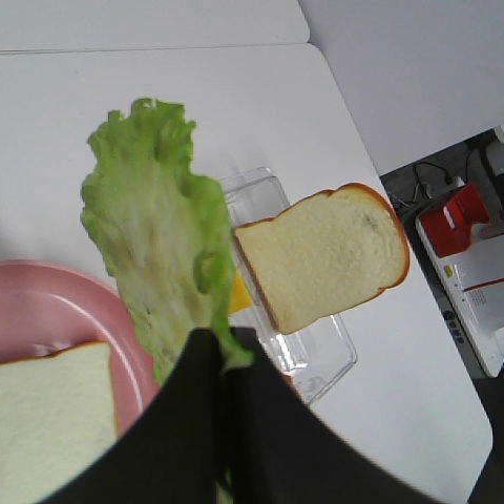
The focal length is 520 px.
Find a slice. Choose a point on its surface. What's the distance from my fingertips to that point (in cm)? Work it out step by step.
Where the fingertips would meet: at (217, 365), depth ≈ 12.1 cm
Slice: at (322, 257), depth ≈ 44.8 cm
Forward = object depth − fingertip depth = 44.8 − 12.1 = 32.7 cm
Right of the fingertips ≈ 9.1 cm
Down from the fingertips ≈ -0.7 cm
Total distance = √(forward² + right² + down²) = √(32.7² + 9.1² + (-0.7)²) = 33.9 cm
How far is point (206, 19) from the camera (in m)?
0.567
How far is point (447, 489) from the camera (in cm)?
59.2
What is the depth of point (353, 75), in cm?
70.2
